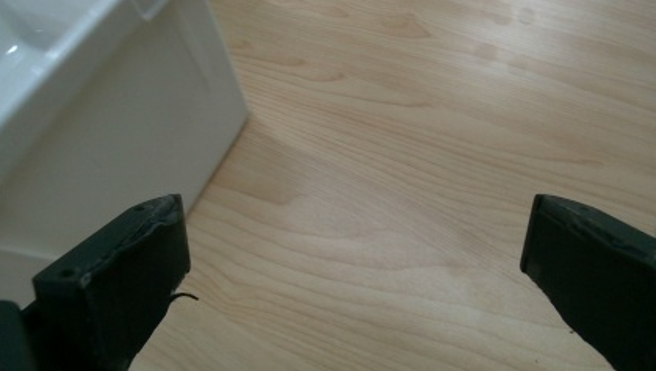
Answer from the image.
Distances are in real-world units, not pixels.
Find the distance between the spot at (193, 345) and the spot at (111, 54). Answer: 14.7 cm
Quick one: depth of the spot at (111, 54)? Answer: 12.0 cm
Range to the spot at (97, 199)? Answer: 14.2 cm
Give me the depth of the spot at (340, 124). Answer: 23.3 cm
